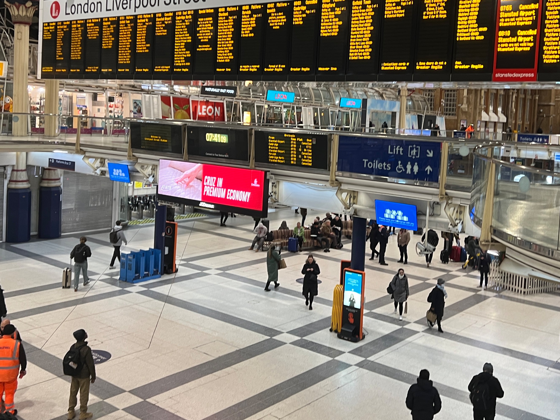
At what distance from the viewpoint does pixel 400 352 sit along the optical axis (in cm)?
1318

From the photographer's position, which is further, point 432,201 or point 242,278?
point 242,278

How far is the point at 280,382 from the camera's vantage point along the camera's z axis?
36.8 feet

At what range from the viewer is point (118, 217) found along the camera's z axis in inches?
1058

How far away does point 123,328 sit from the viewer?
1374 cm

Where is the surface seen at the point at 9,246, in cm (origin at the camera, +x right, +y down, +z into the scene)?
(-973, 130, 2208)

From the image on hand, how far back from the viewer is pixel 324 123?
39496 millimetres

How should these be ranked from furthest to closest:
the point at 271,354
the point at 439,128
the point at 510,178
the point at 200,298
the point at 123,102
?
the point at 439,128
the point at 123,102
the point at 200,298
the point at 271,354
the point at 510,178

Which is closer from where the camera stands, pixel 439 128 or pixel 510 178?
pixel 510 178

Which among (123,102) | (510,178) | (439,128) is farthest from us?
(439,128)

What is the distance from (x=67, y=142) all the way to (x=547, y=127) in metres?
49.0

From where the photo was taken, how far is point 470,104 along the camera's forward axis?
158 ft

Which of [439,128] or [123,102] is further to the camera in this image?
[439,128]

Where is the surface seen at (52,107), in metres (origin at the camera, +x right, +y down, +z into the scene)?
(-7.89, -3.56, 21.28)

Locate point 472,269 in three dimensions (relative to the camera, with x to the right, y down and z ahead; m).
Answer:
(6.95, 2.17, 22.33)

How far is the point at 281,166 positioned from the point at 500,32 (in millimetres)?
4782

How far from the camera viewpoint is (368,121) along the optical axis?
117 ft

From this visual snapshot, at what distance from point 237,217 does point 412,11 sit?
72.4 feet

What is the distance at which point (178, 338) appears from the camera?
13.3 metres

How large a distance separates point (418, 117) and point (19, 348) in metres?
34.7

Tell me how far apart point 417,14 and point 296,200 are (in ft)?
14.7

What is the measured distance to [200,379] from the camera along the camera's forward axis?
11.2 m

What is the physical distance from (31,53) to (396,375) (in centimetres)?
2360
